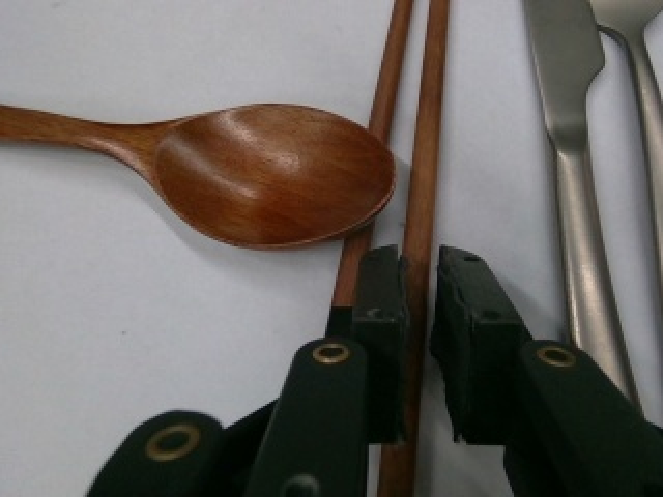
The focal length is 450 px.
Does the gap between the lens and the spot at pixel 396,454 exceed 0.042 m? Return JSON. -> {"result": true}
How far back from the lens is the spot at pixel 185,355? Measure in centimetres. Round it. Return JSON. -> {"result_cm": 12}
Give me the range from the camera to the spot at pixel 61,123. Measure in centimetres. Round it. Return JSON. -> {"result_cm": 13}
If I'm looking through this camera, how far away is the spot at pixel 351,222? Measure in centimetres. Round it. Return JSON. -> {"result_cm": 9}
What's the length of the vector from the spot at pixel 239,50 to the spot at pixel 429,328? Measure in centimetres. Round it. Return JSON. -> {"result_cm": 11}
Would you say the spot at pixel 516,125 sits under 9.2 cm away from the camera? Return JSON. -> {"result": false}
